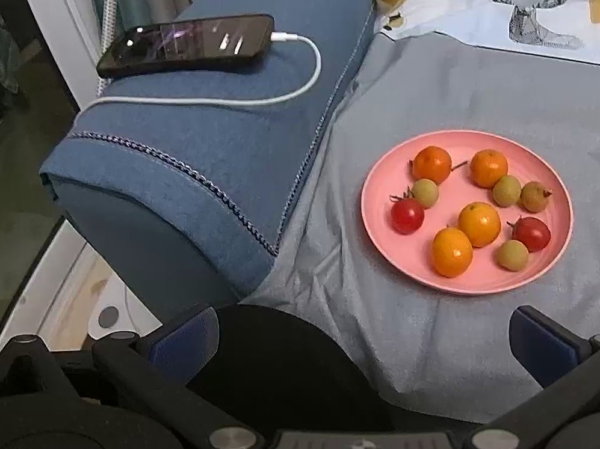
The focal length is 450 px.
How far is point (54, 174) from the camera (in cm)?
27.5
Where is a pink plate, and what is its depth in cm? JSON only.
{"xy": [390, 177], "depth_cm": 44.9}
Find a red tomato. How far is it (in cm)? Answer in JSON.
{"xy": [530, 231], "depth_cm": 37.9}
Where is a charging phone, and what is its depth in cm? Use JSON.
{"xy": [222, 41], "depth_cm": 35.8}
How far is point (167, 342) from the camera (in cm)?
10.3
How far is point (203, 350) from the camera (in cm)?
12.3
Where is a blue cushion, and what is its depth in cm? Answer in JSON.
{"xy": [222, 175], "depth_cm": 30.9}
